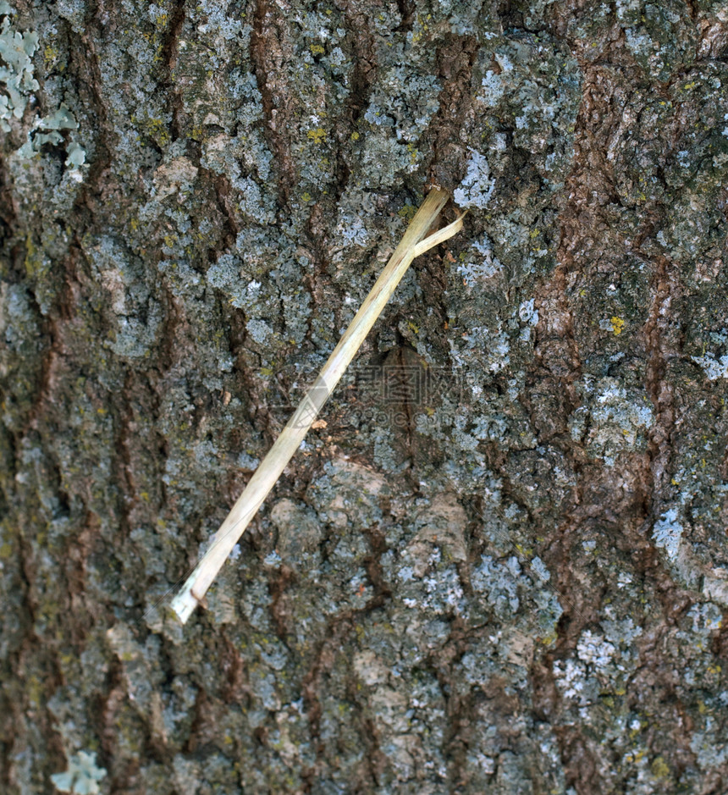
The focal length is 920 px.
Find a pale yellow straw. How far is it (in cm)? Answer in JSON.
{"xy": [314, 400], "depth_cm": 19.3}
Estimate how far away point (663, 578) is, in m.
0.196
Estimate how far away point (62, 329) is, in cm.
21.0
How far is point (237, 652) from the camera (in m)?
0.217
